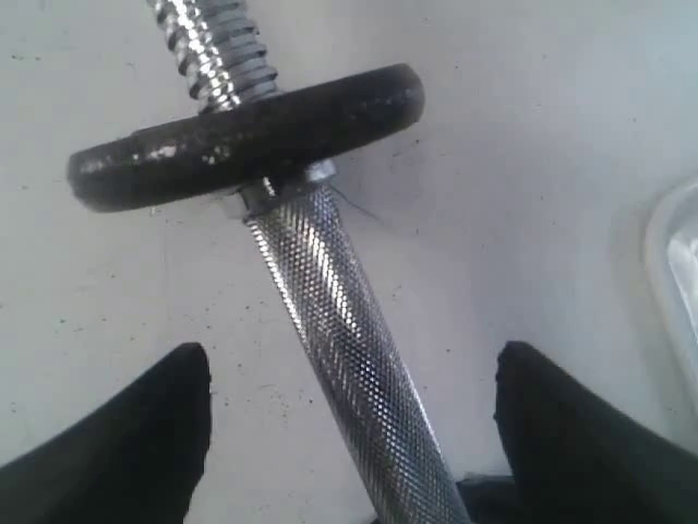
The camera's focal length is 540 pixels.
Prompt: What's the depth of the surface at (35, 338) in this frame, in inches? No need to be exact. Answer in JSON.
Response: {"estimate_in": 7}

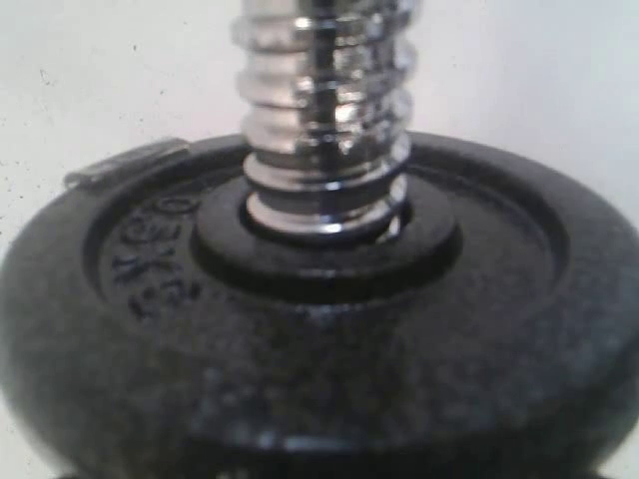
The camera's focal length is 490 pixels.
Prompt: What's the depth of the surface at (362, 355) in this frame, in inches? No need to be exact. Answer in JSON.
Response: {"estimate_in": 3}

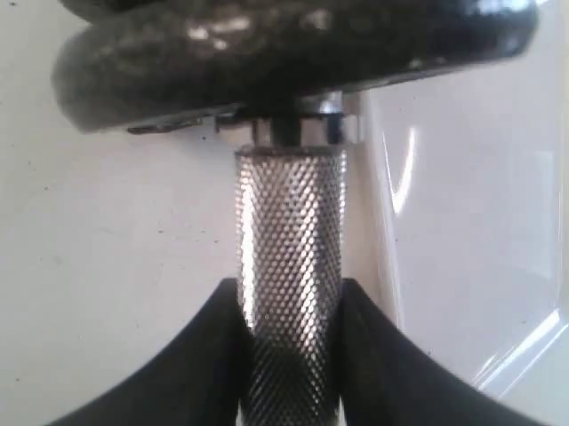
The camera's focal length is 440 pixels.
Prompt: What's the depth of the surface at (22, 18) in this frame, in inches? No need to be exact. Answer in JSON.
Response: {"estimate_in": 5}

